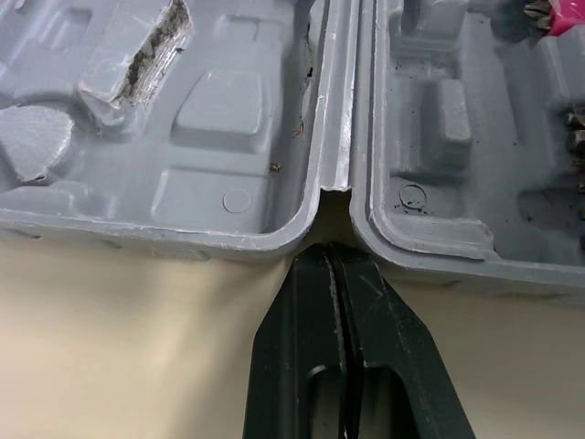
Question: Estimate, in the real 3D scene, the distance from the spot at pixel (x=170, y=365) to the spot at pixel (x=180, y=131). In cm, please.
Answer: Roughly 6.5 centimeters in a straight line.

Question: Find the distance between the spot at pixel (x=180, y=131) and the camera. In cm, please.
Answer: 10.7 centimeters, roughly.

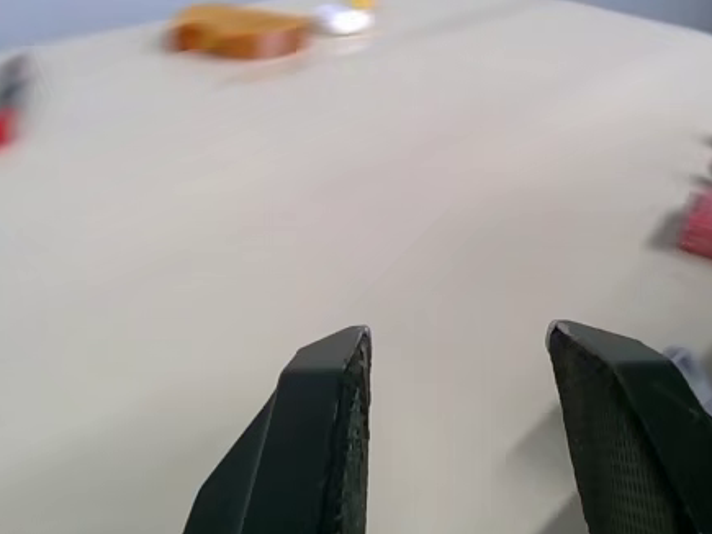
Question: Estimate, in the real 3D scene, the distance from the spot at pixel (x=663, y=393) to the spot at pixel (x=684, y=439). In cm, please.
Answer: Roughly 0.7 centimeters in a straight line.

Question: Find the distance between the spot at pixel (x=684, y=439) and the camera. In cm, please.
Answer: 6.4 centimeters, roughly.

